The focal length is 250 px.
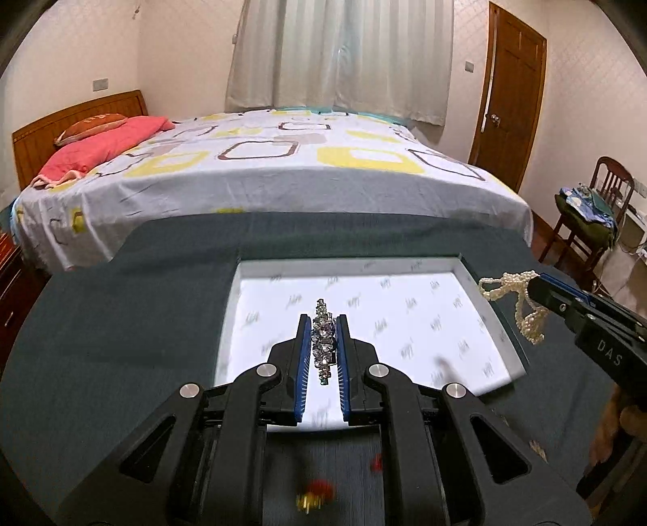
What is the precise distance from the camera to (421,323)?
28.4 cm

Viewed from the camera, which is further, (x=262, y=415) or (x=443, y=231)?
(x=443, y=231)

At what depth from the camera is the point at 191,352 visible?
0.761 ft

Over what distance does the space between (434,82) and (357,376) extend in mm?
2085

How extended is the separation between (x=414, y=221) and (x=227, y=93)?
1.760 metres

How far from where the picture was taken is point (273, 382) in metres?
0.072

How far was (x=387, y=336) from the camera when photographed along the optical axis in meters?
0.268

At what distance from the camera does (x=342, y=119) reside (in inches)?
50.18

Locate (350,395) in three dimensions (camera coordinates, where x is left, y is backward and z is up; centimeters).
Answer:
(-0.8, -6.7, -4.0)

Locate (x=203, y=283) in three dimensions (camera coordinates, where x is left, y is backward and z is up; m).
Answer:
(0.167, -0.318, -0.030)

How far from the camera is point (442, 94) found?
4.754ft

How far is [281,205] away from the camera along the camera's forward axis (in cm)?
51.6

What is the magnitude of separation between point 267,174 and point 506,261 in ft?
1.766

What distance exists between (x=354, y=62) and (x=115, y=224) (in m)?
1.716

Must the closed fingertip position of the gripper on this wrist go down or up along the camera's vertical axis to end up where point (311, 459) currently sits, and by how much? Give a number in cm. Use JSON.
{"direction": "down", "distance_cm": 13.2}

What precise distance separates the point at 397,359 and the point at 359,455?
112 mm

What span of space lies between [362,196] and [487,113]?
2.029 metres

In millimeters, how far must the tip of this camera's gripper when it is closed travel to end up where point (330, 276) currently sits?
208

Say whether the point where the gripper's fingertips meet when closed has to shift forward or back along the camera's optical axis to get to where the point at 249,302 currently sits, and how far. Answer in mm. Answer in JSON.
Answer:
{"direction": "forward", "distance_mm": 165}

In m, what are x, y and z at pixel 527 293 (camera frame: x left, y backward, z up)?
(-0.159, -0.145, -0.025)

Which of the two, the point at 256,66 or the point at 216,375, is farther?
the point at 256,66

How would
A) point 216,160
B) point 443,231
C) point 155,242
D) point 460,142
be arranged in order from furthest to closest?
point 460,142
point 216,160
point 443,231
point 155,242

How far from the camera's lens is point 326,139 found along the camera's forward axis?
2.466 feet

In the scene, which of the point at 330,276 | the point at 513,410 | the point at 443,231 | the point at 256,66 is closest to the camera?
the point at 513,410

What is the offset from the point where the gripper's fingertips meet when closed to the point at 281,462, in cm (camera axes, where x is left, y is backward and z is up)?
(3.6, -2.7, -13.4)

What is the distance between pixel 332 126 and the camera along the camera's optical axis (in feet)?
3.407

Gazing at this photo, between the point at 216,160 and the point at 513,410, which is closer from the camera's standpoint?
the point at 513,410
